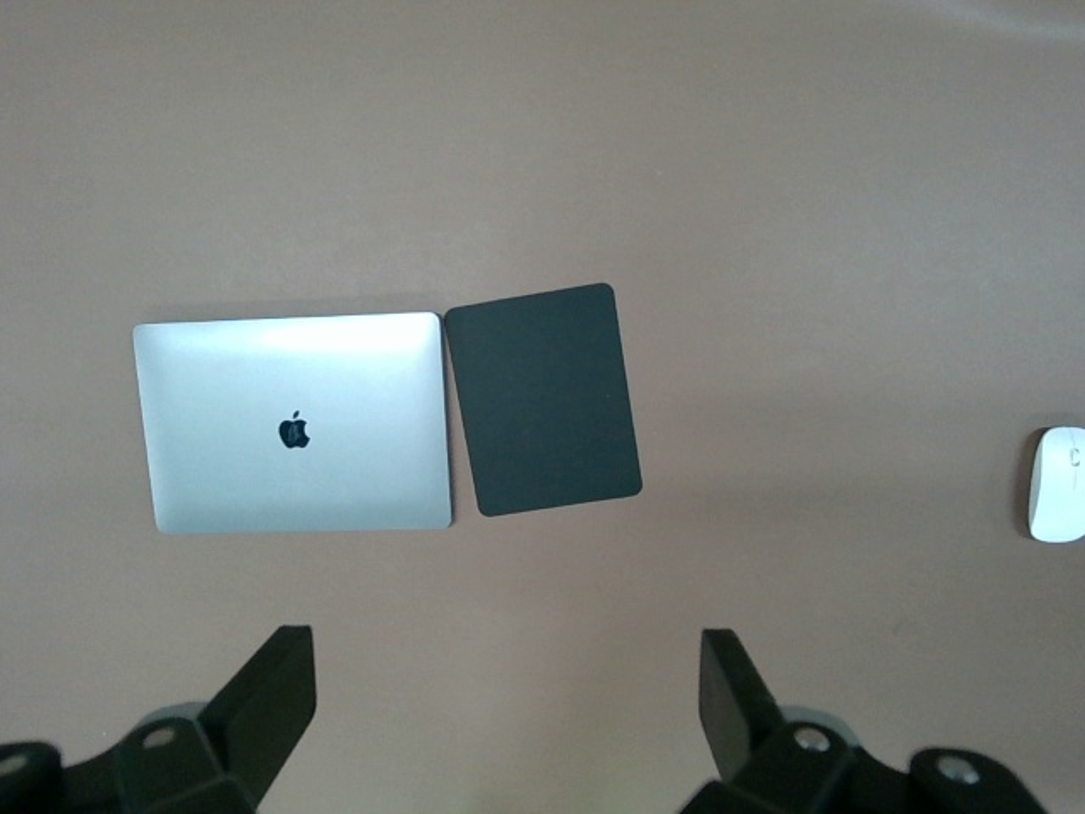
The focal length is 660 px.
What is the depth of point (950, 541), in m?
0.65
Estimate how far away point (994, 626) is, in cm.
65.7
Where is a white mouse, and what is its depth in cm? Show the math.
Location: (1057, 499)
Edges: (1057, 428), (1057, 541)
Size in the image = 541 − 428 = 113 px
Physical size ≈ 11.1 cm
Depth = focal length × physical size / size in the image = 660 × 11.1 / 113 = 64.8 cm
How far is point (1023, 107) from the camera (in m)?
0.59
